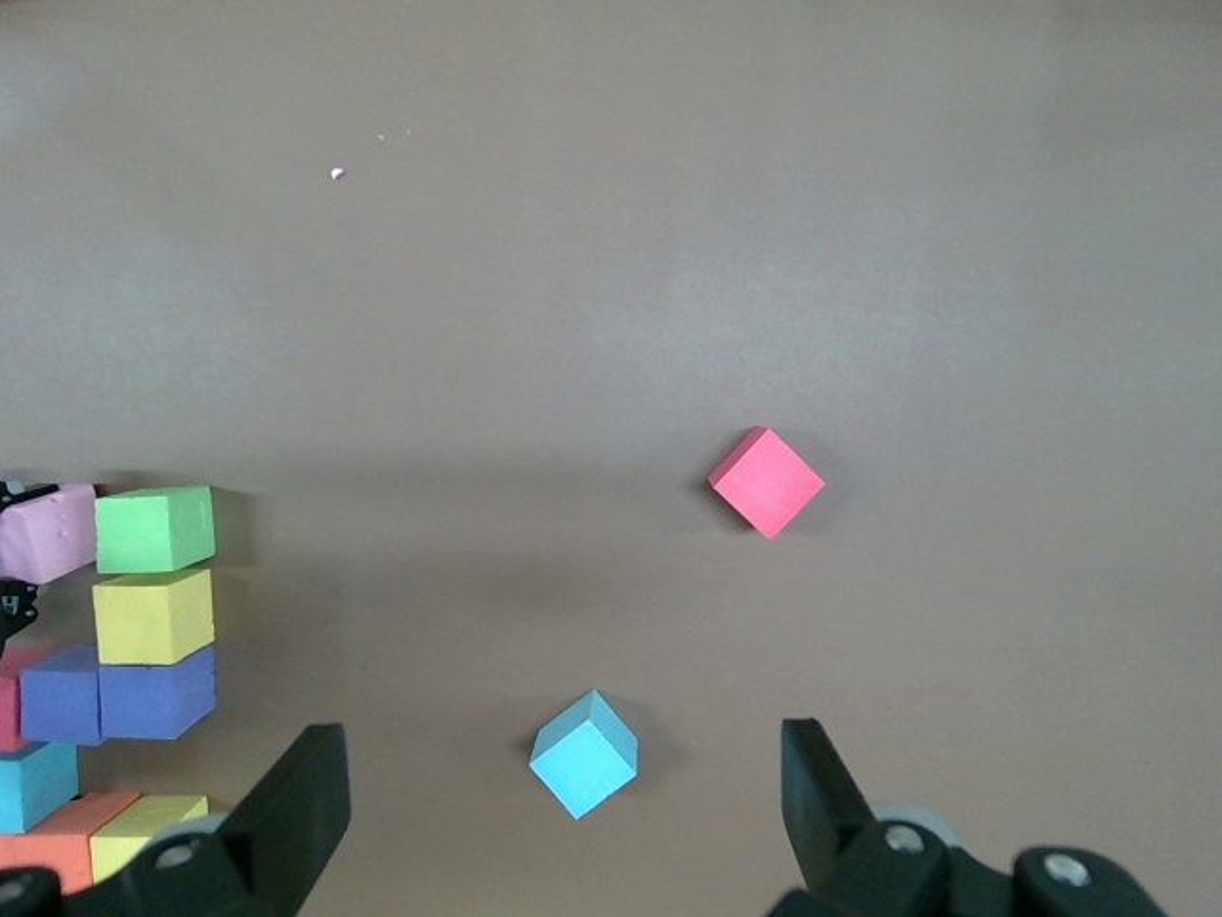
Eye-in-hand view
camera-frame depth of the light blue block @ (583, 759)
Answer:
approx. 57 cm
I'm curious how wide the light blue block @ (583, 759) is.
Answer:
approx. 8 cm
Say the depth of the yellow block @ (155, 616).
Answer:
approx. 56 cm
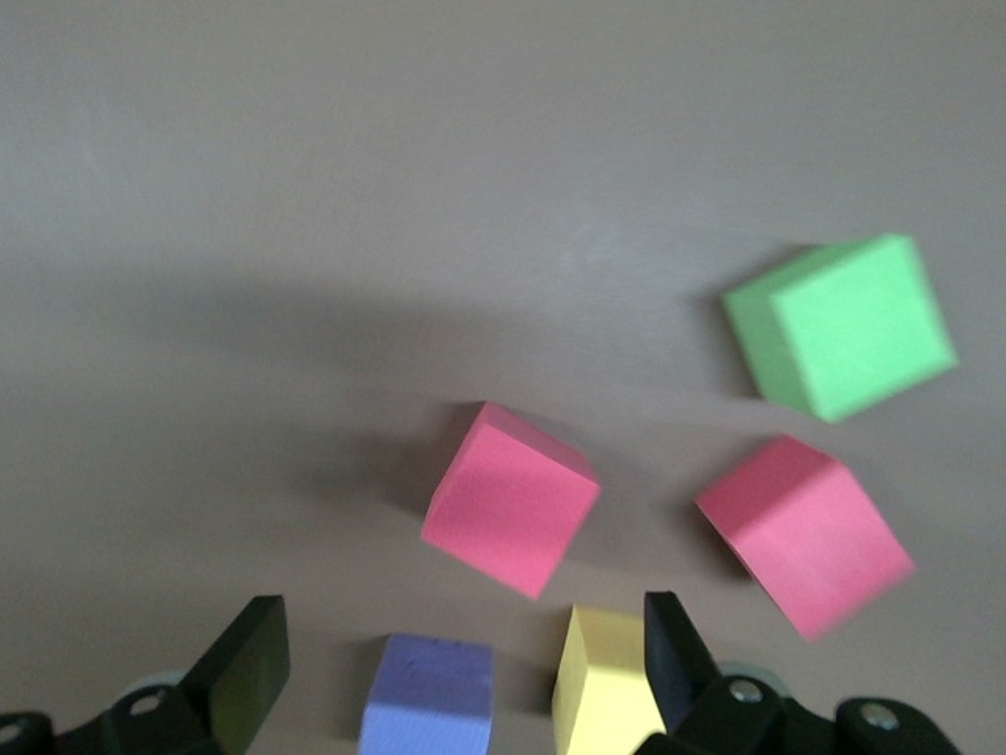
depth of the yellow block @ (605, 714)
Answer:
approx. 27 cm
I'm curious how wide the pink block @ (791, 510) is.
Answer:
approx. 6 cm
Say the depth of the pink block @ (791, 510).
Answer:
approx. 26 cm
